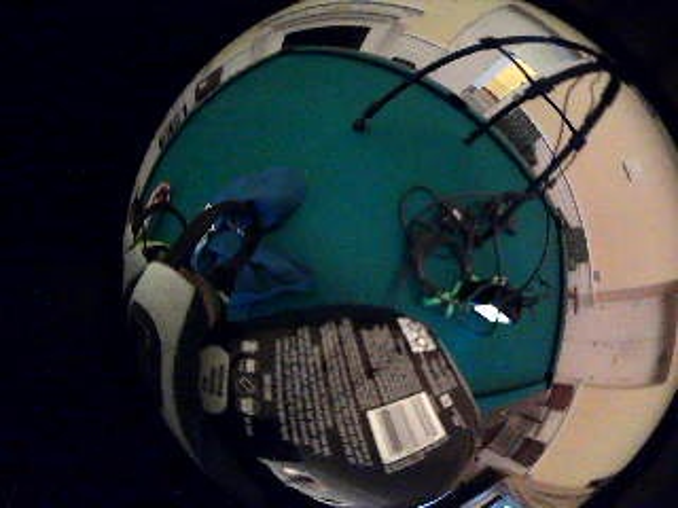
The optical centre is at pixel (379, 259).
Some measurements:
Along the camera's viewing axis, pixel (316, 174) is 0.31 m out.
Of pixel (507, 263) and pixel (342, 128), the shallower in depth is pixel (342, 128).
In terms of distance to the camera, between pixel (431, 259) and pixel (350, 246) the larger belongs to pixel (431, 259).
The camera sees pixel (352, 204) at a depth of 0.33 m.
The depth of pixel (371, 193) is 0.34 m.
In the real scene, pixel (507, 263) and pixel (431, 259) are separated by 0.34 m, point to point.
